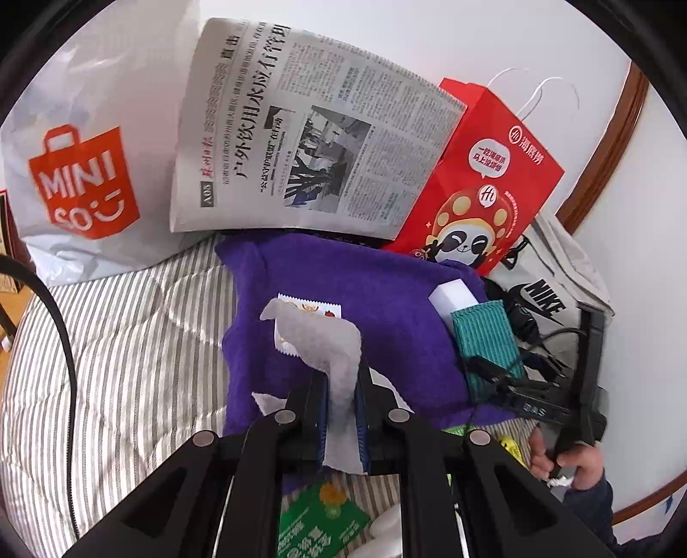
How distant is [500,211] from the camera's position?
318mm

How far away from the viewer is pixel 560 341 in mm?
388

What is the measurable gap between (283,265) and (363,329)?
0.344 feet

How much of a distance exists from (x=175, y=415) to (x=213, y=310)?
0.334 feet

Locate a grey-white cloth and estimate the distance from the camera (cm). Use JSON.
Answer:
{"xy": [326, 344], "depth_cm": 12.1}

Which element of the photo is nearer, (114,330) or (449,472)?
(449,472)

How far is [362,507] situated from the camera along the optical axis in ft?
0.503

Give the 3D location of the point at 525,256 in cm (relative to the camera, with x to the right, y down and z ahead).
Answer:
(33.1, -7.4, 38.0)

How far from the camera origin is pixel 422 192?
0.287m

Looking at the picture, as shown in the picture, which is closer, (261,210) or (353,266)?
(261,210)

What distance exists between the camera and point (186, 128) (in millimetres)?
135

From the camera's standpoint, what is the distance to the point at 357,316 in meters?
0.274

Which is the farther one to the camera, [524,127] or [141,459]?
[524,127]

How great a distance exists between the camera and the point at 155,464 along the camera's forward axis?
0.394 ft

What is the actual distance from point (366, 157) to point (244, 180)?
12.2 centimetres

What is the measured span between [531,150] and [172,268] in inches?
18.44

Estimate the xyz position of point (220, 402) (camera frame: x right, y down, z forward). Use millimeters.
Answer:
(-89, 78, 172)

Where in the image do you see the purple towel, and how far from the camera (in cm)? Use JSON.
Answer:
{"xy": [387, 309], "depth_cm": 29.8}

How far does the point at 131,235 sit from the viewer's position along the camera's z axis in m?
0.165

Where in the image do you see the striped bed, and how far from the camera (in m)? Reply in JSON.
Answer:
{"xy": [129, 352], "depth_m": 0.161}
